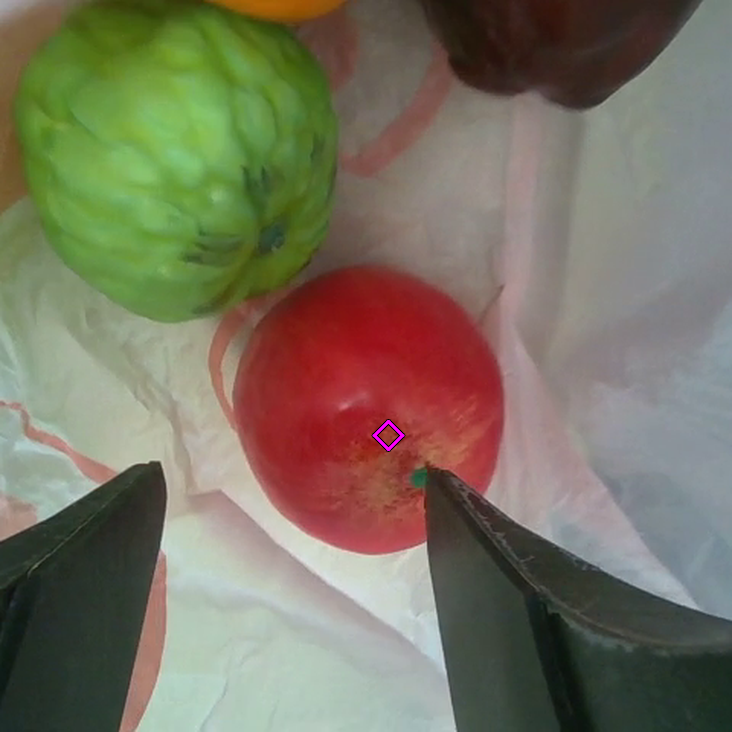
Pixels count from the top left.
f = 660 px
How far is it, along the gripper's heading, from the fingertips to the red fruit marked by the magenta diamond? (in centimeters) 1.1 centimeters.
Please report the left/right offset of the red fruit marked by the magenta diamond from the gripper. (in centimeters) Right by 2.2 centimeters.
